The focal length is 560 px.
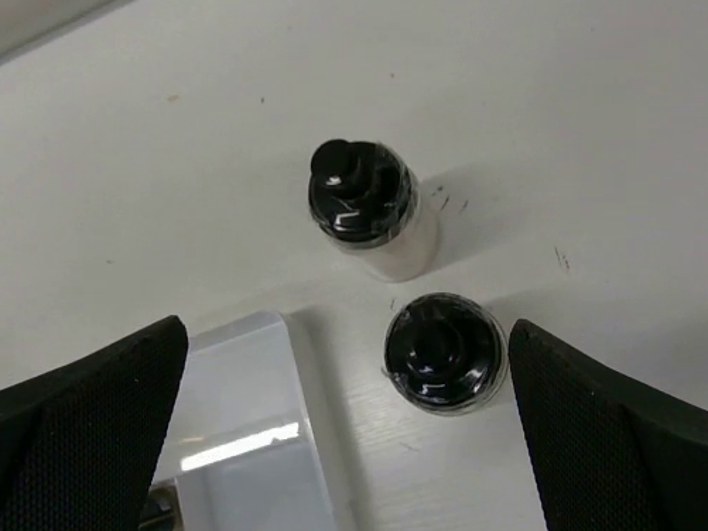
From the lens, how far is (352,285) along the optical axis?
1.320 ft

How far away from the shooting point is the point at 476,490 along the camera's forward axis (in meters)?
0.350

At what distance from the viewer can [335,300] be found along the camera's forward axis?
1.325 feet

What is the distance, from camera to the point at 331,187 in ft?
0.892

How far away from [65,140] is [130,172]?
0.085 m

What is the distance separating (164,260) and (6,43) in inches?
12.20

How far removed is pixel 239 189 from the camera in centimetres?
44.7

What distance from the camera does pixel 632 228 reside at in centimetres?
35.6

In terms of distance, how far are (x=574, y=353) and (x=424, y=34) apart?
37.2 cm

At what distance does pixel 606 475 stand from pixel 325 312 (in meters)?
0.324

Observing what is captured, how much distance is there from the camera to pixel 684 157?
356 millimetres

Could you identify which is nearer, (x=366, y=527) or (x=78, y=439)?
(x=78, y=439)

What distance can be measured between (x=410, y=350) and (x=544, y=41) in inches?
10.70

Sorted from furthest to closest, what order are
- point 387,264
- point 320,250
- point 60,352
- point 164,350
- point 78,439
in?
point 60,352, point 320,250, point 387,264, point 164,350, point 78,439

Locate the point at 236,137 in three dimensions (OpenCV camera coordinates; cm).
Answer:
(-9.7, -10.5, 45.8)

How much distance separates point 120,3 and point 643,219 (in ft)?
1.631

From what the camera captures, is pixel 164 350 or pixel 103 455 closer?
pixel 103 455

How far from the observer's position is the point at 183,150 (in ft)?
1.543

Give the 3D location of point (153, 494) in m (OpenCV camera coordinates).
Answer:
(-0.139, 0.159, 0.386)

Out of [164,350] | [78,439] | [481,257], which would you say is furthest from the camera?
[481,257]

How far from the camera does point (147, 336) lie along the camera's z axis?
130 millimetres

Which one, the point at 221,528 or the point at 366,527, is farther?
the point at 221,528

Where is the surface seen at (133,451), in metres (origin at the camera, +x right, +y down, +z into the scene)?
(-0.047, 0.040, 0.119)
